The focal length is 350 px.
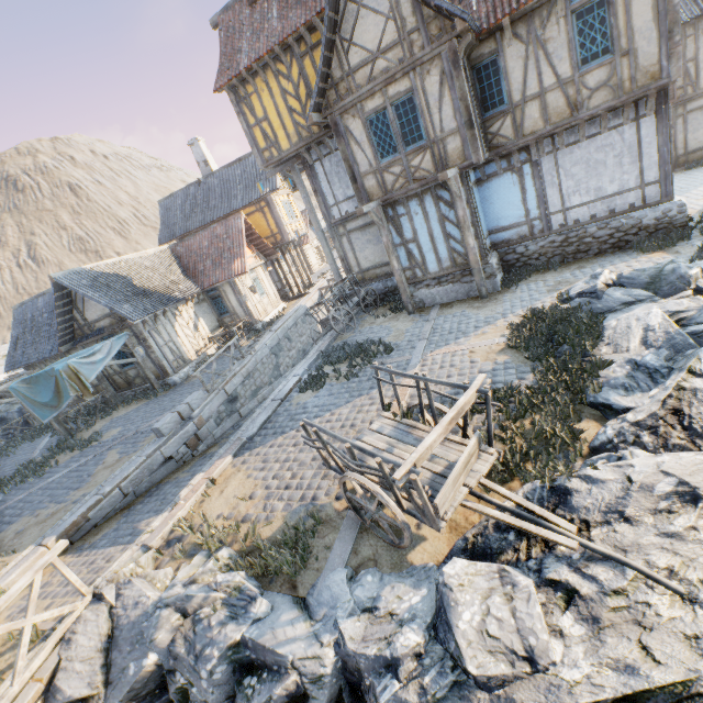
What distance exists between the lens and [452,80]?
9453mm

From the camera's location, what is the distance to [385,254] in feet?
49.4

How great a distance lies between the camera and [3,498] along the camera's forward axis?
1200 cm

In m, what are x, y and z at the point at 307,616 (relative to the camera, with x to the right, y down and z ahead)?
(-0.54, 3.20, 4.25)

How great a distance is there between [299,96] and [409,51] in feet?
16.0

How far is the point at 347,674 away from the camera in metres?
3.73

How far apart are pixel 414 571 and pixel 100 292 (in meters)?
17.4

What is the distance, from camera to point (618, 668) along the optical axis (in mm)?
2758

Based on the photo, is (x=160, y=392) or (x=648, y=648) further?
(x=160, y=392)

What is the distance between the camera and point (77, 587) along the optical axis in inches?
216

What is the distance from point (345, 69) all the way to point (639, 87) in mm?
7819

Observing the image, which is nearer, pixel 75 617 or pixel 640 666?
pixel 640 666

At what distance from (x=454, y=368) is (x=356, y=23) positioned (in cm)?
989

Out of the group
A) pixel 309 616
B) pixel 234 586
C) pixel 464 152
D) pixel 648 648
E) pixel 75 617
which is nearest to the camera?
pixel 648 648

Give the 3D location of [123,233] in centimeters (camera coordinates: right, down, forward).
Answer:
(-4742, -2457, 7312)

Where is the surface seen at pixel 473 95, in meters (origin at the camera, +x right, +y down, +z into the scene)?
(3.58, -7.50, 10.27)

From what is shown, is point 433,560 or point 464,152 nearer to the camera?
point 433,560

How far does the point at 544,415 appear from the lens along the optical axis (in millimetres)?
5609

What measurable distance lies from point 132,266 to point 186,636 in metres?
18.5

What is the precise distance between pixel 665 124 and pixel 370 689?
13885mm

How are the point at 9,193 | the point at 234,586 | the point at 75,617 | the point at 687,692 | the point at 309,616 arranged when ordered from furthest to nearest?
1. the point at 9,193
2. the point at 75,617
3. the point at 234,586
4. the point at 309,616
5. the point at 687,692

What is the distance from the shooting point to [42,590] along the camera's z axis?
6895 mm

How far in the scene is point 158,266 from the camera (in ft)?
64.4
